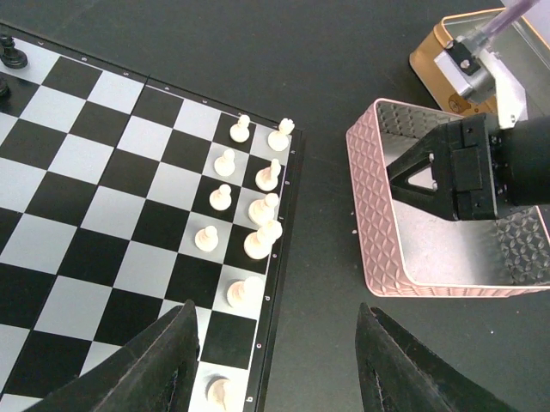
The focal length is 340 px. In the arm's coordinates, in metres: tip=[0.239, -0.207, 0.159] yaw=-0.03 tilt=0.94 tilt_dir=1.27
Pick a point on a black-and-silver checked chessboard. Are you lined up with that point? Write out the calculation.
Black-and-silver checked chessboard: at (109, 149)
Where the gripper would land if lowered straight down: (205, 347)
Gap right in the image ≈ -0.080 m
Gap up in the image ≈ 0.129 m
Image right, in the arm's axes = (cos(yaw), sin(yaw)) = (cos(-0.03), sin(-0.03)) = (1.000, -0.030)
Image up, in the arm's axes = (-sin(yaw), cos(yaw)) = (0.030, 1.000)
Move = gap right * image right + gap up * image up = -0.080 * (1.000, -0.030) + 0.129 * (0.030, 1.000) = (-0.076, 0.131) m
Target = tip + move = (0.239, -0.207) + (-0.076, 0.131) = (0.163, -0.076) m
Length of the move = sqrt((-0.076)^2 + 0.131^2) = 0.151 m
Lined up (within 0.02 m)? 0.151 >= 0.02, so no
